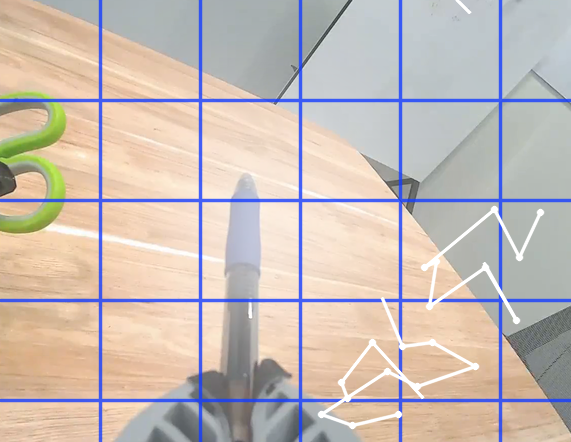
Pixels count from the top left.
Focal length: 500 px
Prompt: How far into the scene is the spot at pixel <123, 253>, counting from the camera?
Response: 17.7 inches

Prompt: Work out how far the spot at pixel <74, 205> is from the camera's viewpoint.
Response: 17.9 inches

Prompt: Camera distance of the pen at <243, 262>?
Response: 6.4 inches

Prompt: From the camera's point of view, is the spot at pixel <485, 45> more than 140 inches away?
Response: no

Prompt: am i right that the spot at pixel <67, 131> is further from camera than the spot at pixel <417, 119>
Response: no

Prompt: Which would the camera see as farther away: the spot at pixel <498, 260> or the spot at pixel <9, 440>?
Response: the spot at pixel <498, 260>

